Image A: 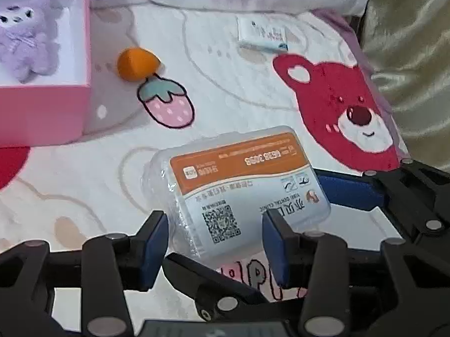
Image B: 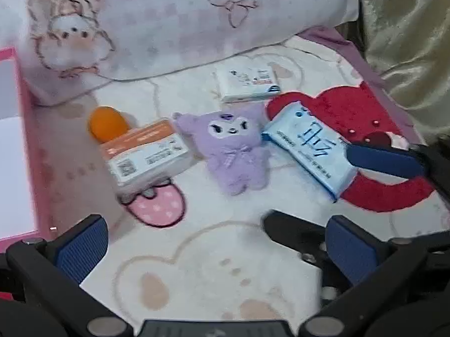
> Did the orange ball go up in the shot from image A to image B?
no
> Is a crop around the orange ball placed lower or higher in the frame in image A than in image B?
higher
